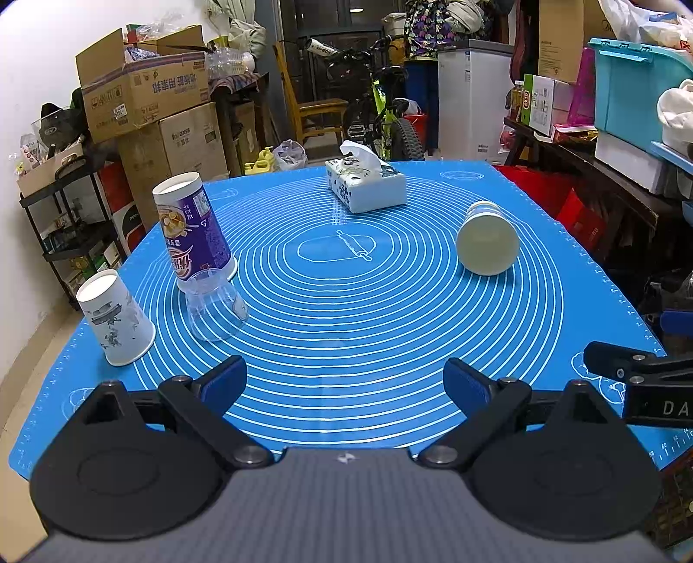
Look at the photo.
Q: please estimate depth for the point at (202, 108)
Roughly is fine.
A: 106 centimetres.
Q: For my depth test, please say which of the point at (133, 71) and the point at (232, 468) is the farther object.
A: The point at (133, 71).
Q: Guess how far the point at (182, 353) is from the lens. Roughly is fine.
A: 27 centimetres.
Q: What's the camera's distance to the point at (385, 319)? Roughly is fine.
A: 29 centimetres.
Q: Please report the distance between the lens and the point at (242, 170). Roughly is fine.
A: 152 centimetres.
